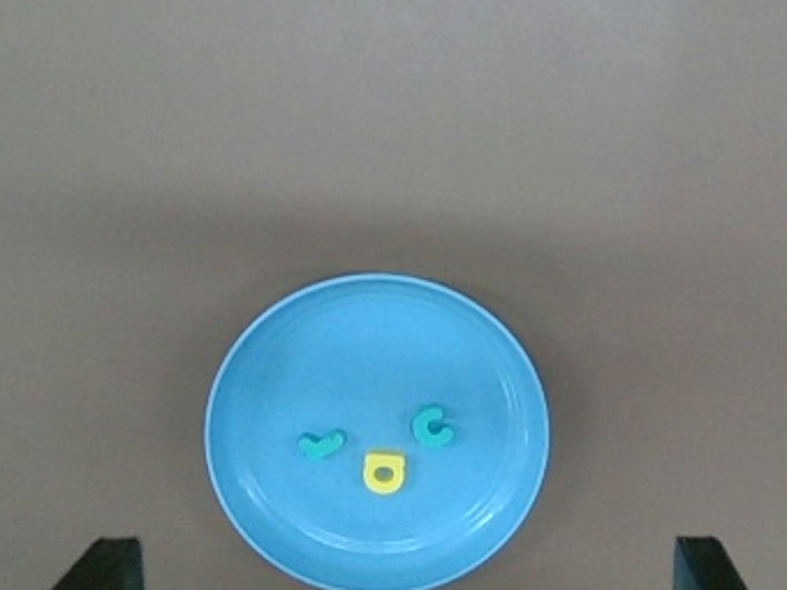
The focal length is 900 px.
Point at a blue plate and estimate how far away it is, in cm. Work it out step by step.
Position in the image: (376, 429)
Edges: (207, 436), (547, 436)
Apparent size = 547 - 207 = 340 px
True size ~ 19.6 cm
Depth = focal length * true size / apparent size = 900 * 19.6 / 340 = 51.9 cm
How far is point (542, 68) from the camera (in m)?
0.510
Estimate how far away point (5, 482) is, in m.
0.535
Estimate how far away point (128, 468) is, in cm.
53.8
